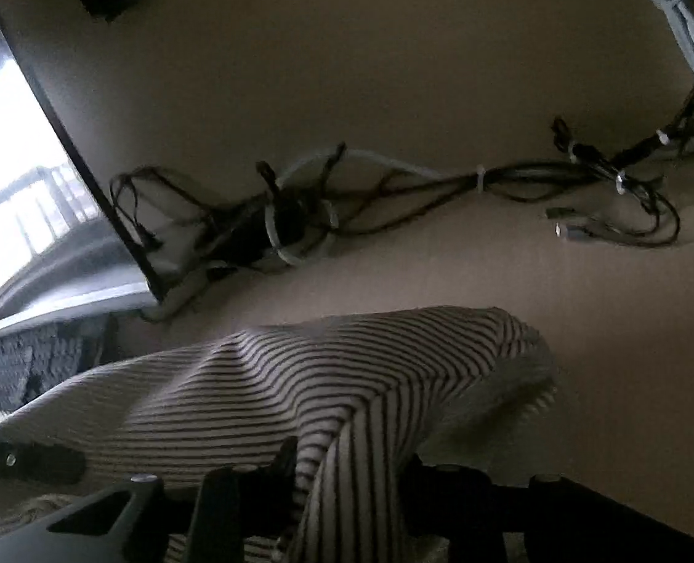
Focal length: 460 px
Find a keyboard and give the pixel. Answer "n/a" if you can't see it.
[26, 359]
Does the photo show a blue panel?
no
